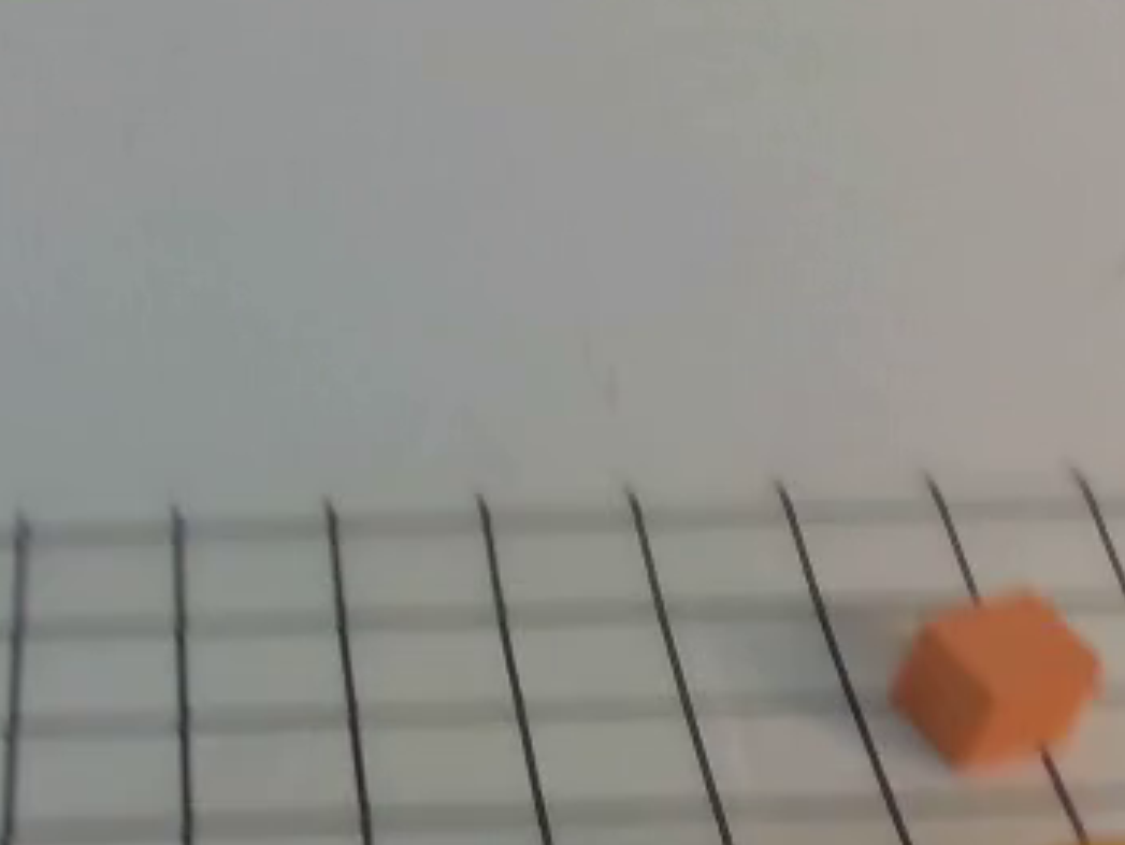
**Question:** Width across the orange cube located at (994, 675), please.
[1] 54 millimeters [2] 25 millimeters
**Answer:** 1

